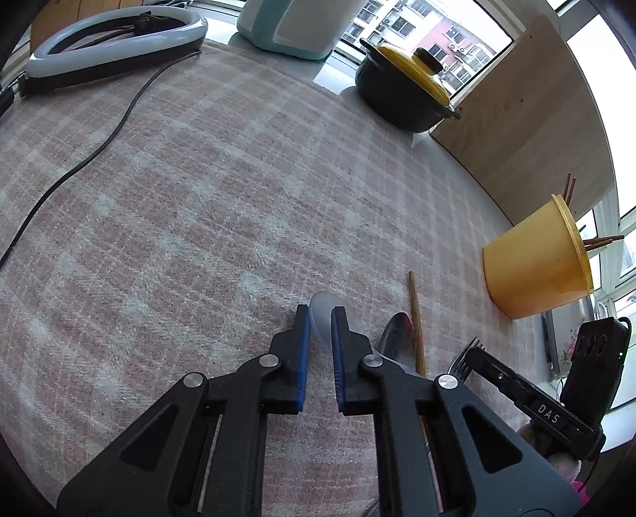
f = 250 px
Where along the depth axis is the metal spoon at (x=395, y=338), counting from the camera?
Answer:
14.0cm
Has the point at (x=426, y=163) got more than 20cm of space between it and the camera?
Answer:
Yes
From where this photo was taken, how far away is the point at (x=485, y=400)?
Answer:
17.5cm
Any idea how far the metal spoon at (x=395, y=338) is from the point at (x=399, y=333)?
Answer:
0.5cm
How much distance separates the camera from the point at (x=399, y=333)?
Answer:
14.3cm
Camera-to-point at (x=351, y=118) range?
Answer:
25.2cm
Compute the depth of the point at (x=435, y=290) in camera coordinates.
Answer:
19.5cm
